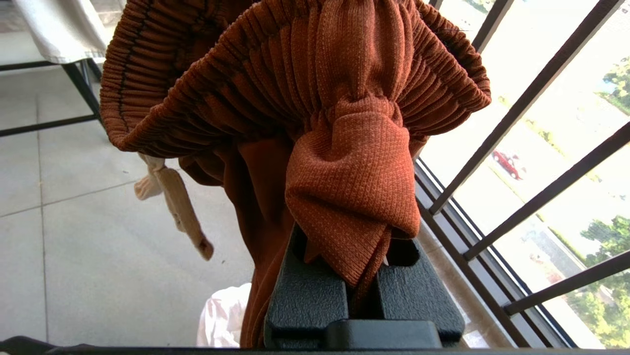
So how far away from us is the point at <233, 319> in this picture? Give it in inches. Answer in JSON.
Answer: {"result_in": 22}
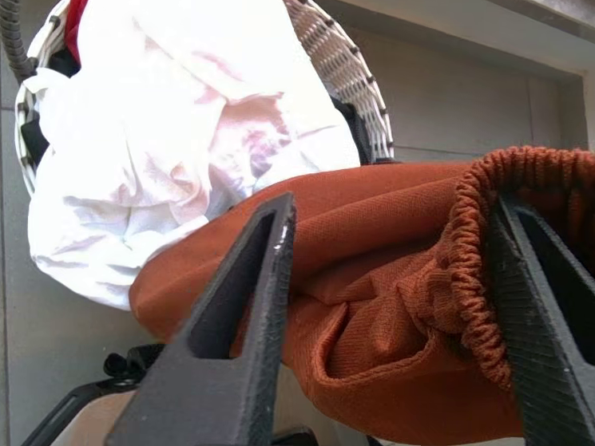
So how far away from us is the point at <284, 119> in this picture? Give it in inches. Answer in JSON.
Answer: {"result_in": 20}
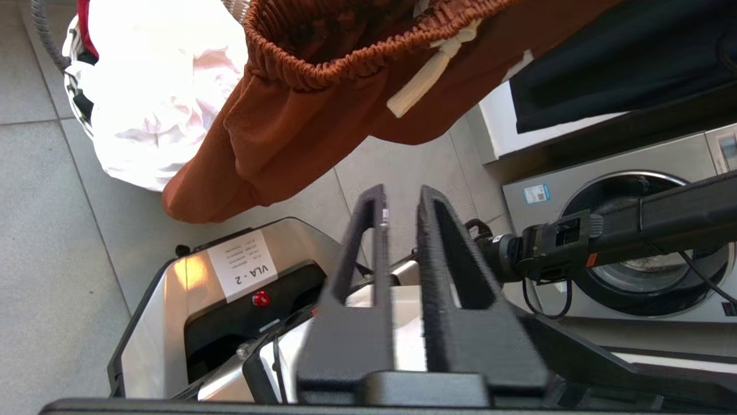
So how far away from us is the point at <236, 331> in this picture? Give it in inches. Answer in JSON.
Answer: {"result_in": 26}
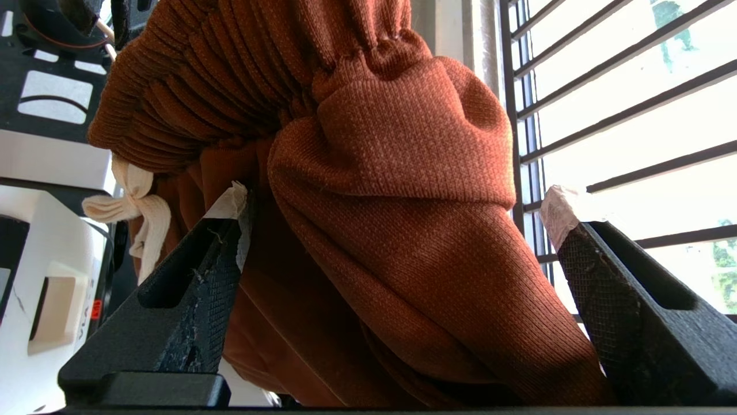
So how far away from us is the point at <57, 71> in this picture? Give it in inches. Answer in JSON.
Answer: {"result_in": 24}
